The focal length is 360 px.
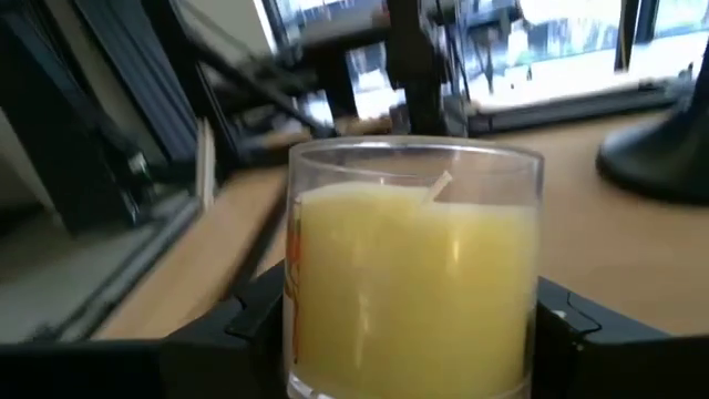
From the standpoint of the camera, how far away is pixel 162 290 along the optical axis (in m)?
0.43

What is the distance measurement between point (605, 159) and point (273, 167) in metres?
0.56

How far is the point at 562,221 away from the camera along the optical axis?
156 mm

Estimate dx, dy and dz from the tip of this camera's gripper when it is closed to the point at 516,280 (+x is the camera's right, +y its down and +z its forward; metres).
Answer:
(0.017, -0.004, -0.046)

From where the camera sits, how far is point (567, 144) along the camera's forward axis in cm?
48.6

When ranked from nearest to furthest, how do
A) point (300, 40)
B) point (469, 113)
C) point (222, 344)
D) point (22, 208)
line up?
point (222, 344), point (469, 113), point (300, 40), point (22, 208)

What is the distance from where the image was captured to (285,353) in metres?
0.07

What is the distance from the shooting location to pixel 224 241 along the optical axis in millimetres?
486

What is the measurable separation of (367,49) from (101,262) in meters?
2.23

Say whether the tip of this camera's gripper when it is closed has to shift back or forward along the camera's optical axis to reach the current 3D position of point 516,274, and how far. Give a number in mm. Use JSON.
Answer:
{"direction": "back", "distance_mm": 47}

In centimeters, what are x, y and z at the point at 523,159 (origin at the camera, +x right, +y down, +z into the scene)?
(2.9, -0.7, 6.4)

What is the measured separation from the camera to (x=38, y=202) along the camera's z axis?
3.23m

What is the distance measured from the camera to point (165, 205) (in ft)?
8.91

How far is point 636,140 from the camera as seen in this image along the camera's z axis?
0.555 ft

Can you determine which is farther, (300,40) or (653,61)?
(653,61)

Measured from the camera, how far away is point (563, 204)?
0.17m

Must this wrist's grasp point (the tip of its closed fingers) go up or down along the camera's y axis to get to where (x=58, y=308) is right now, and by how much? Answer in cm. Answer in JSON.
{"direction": "down", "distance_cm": 56.3}

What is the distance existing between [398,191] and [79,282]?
8.703 ft

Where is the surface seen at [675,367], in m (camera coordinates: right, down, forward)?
(0.038, 0.020, 0.043)

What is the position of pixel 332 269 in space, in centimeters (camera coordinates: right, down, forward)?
(-0.5, 1.2, 6.1)

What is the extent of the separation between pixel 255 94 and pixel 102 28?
2422 millimetres

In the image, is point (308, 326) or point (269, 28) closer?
point (308, 326)

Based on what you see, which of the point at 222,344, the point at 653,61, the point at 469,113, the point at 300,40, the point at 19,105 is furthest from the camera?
the point at 653,61

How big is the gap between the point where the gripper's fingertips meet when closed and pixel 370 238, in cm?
5.3

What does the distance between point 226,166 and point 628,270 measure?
631 millimetres

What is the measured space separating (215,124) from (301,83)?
39.6 centimetres

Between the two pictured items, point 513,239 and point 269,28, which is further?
point 269,28
